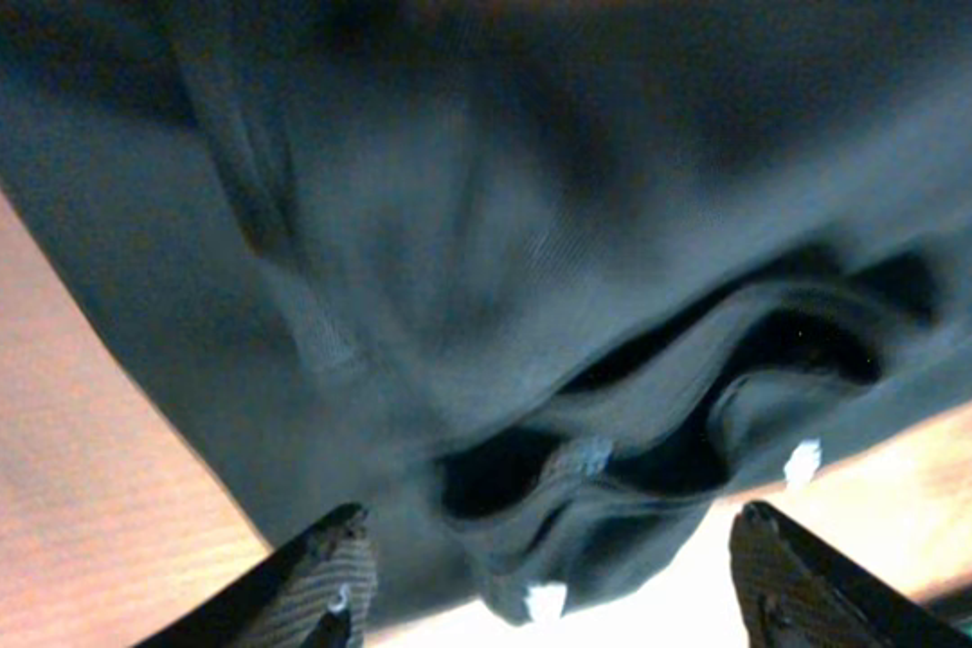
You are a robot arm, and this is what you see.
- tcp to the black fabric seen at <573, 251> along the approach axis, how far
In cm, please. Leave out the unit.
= 3.2
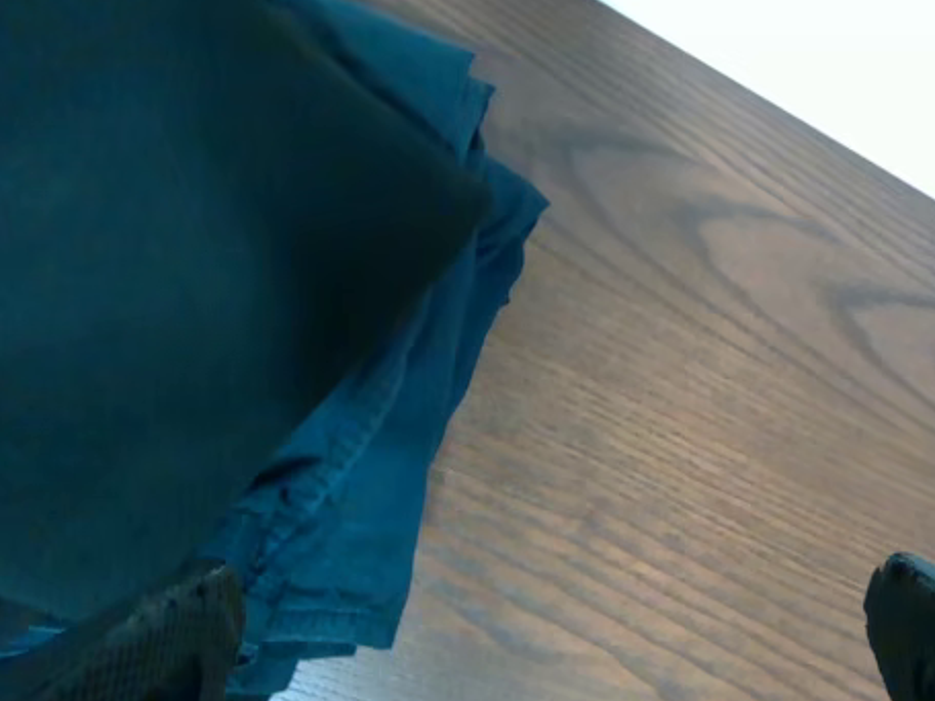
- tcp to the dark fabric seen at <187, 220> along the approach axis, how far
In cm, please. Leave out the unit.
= 10.9
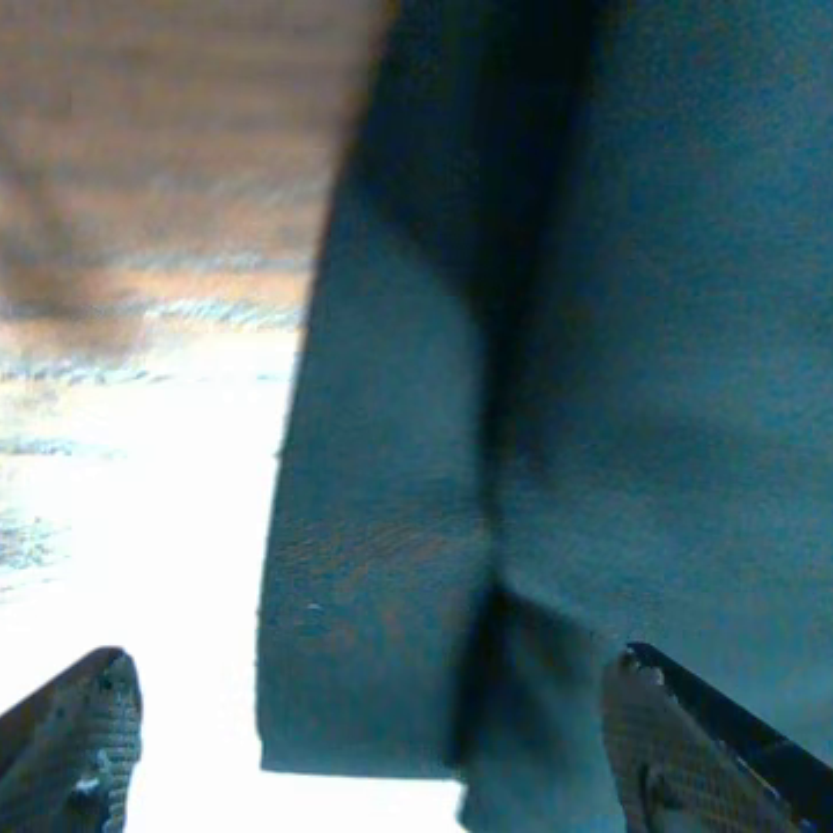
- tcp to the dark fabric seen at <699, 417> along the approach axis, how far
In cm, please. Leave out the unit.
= 6.8
